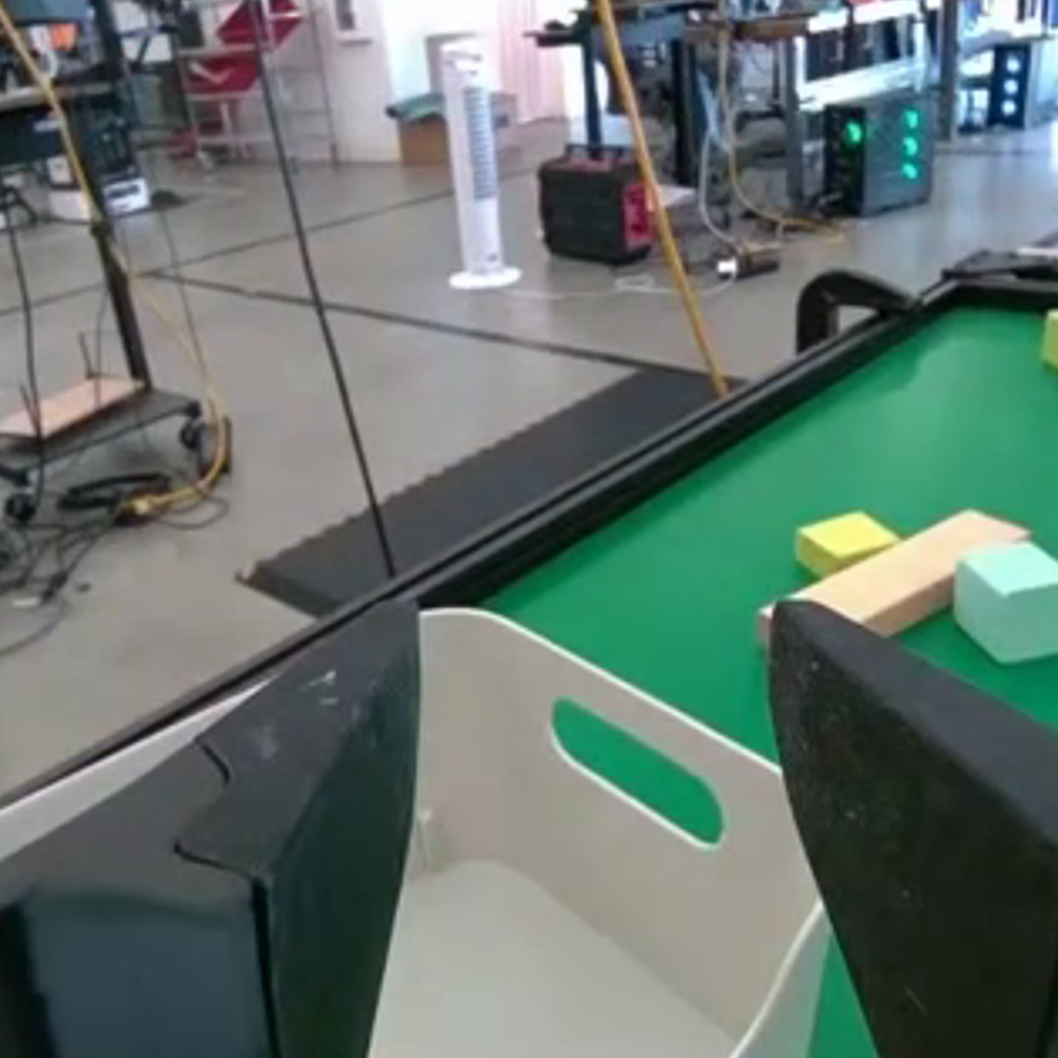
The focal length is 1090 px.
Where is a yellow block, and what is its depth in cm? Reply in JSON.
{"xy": [844, 539], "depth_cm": 44.5}
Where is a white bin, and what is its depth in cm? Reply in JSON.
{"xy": [606, 942], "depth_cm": 28.3}
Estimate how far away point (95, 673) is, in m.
2.028
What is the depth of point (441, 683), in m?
0.293
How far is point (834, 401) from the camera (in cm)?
61.9
